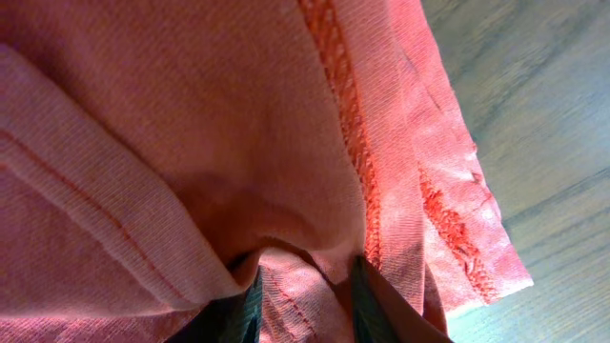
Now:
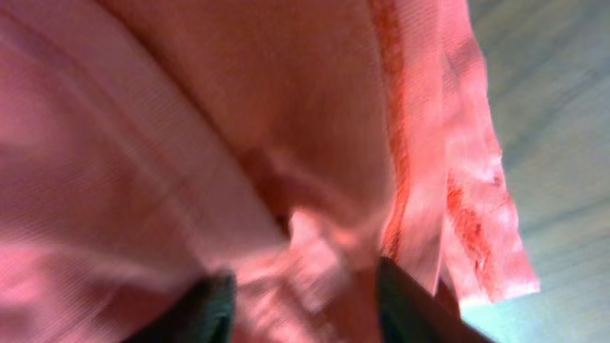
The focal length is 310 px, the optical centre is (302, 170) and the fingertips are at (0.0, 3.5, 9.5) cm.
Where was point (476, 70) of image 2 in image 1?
[433, 61]
